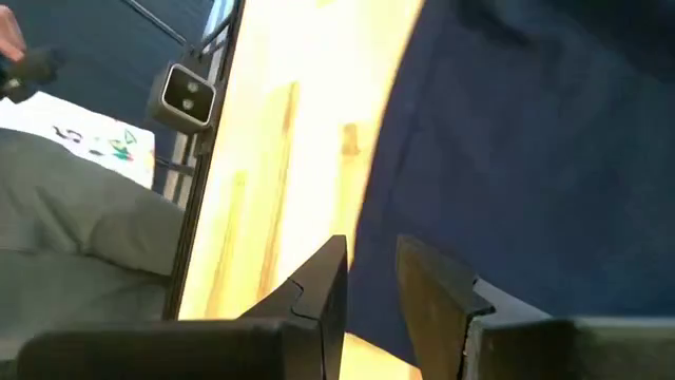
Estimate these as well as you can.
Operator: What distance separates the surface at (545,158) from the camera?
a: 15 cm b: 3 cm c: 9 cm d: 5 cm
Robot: a
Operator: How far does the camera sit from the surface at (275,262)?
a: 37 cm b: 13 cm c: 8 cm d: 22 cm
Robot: d
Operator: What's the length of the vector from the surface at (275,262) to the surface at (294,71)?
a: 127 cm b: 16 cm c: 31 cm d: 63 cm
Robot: b
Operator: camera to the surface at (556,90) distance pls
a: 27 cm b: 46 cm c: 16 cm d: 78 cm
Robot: c
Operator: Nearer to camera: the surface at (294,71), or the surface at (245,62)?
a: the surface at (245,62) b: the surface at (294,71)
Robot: b
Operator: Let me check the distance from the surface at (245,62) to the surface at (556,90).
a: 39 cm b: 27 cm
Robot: b
